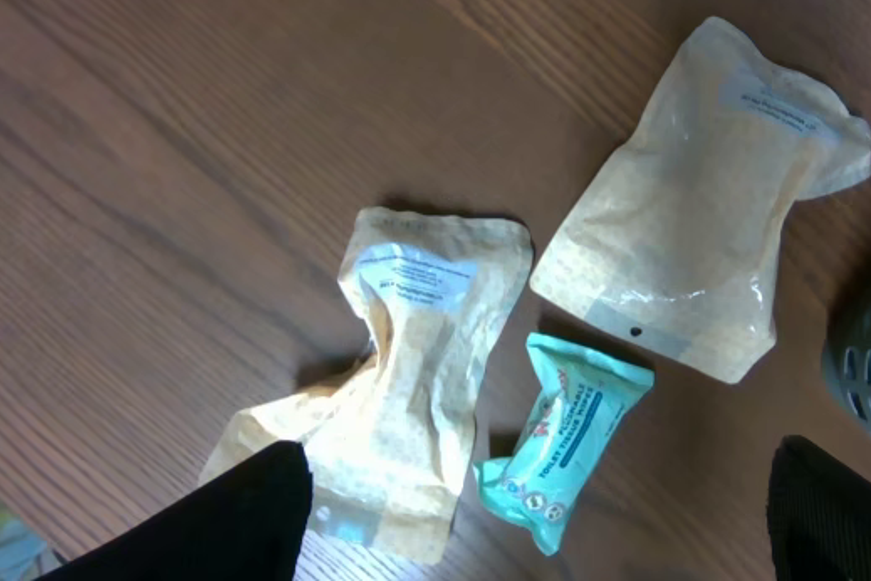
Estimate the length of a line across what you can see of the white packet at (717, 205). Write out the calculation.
Actual size ~ 20.9 cm
Endpoints: (631, 341), (802, 73)
Apparent size = sqrt((802 - 631)**2 + (341 - 73)**2) = 318 px
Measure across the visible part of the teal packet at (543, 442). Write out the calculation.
Actual size ~ 11.9 cm
Endpoints: (501, 517), (596, 351)
Apparent size = sqrt((596 - 501)**2 + (517 - 351)**2) = 191 px
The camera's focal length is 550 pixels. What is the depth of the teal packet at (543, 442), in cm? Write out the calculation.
Depth = focal length * actual size / apparent size = 550 * 11.9 / 191 = 34.3 cm
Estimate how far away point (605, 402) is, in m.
0.328
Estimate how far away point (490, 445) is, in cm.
36.6
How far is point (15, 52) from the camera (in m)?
0.368
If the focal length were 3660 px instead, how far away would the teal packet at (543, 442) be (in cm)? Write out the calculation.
Depth = focal length * actual size / apparent size = 3660 * 11.9 / 191 = 228.0 cm
